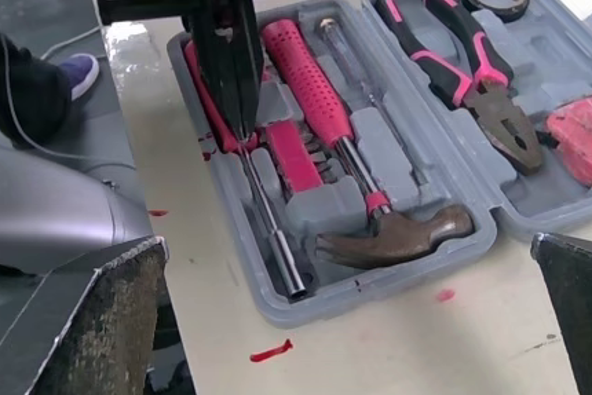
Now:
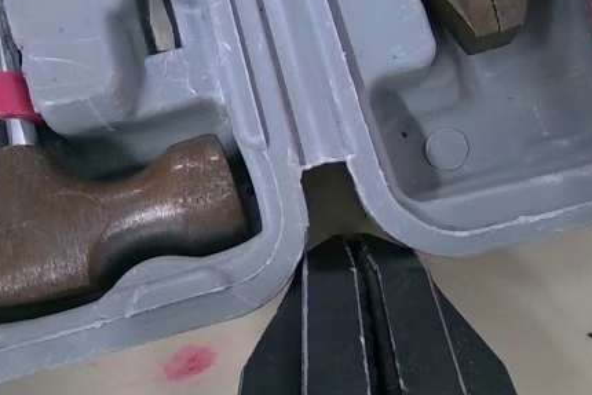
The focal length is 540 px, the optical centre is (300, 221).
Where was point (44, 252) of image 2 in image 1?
[415, 240]
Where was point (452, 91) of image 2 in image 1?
[521, 191]
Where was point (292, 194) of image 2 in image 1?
[488, 216]
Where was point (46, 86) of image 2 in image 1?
[395, 194]
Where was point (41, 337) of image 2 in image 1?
[420, 265]
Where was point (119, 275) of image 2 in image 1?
[437, 246]
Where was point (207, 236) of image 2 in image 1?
[463, 231]
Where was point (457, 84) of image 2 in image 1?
[523, 189]
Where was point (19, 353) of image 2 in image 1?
[414, 270]
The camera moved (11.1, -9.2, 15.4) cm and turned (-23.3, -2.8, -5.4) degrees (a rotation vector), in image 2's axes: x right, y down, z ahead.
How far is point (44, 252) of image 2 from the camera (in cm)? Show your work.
Same point in image 1: (415, 240)
Lens distortion: small
Without the rotation = (415, 240) rotated by (23.3, 2.8, 5.4) degrees = (461, 23)
Disparity in x = 461 - 44 = 417 px
Pixels from centre = 461 - 300 = 161 px
Depth = (focal length × move right - pixels from centre × move ahead) / disparity = (540 × 11.1 - 161 × 15.4) / 417 = (5994 - 2479.4) / 417 = 3514.6 / 417 = 8.4 cm
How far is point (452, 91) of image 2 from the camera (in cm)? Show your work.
Same point in image 1: (521, 191)
Lens distortion: small
Without the rotation = (521, 191) rotated by (23.3, 2.8, 5.4) degrees = (592, -25)
Disparity in x = 592 - 452 = 140 px
Pixels from centre = 592 - 300 = 292 px
Depth = (focal length × move right - pixels from centre × move ahead) / disparity = (540 × 11.1 - 292 × 15.4) / 140 = (5994 - 4496.8) / 140 = 1497.2 / 140 = 10.7 cm
